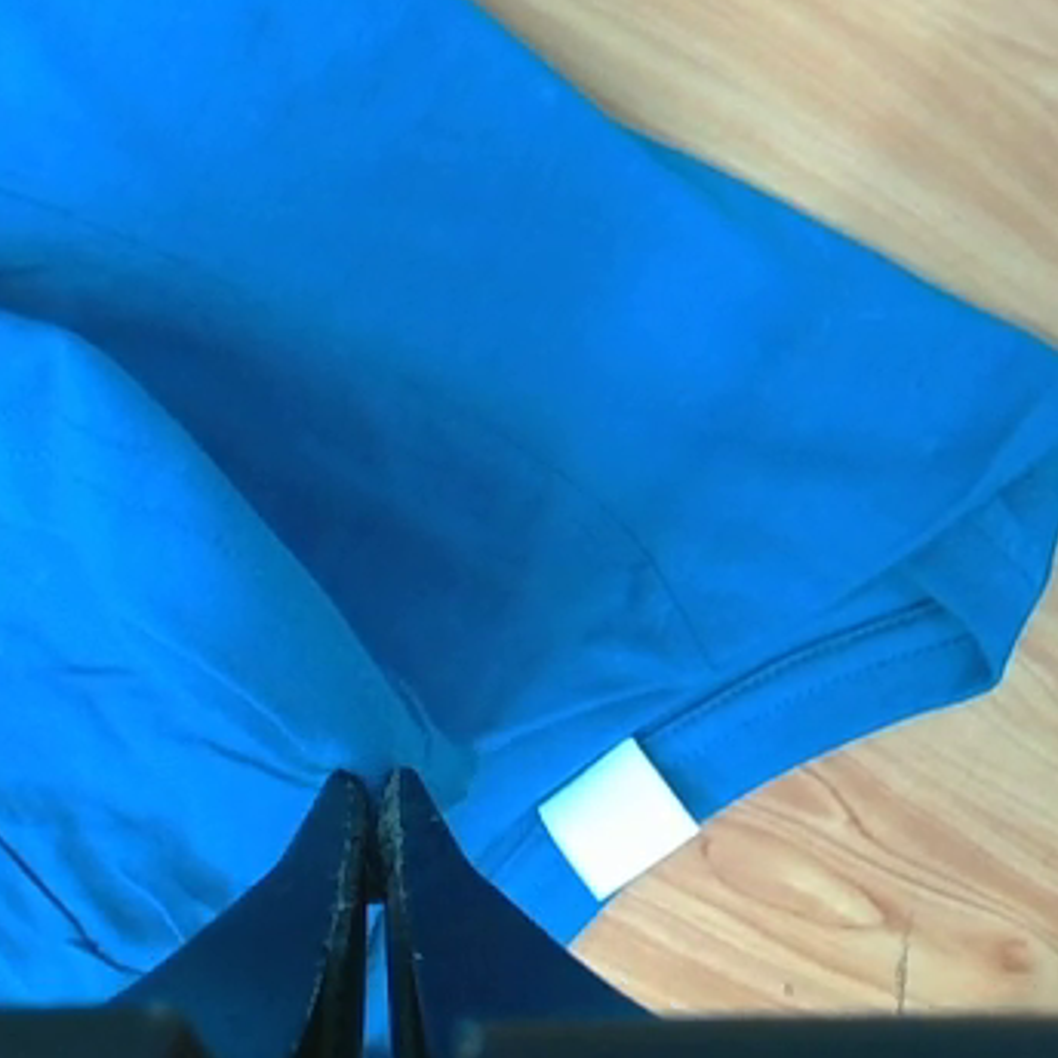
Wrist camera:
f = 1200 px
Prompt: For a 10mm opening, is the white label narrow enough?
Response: No

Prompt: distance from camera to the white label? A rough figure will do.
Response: 244mm

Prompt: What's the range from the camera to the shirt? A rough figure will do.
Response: 226mm

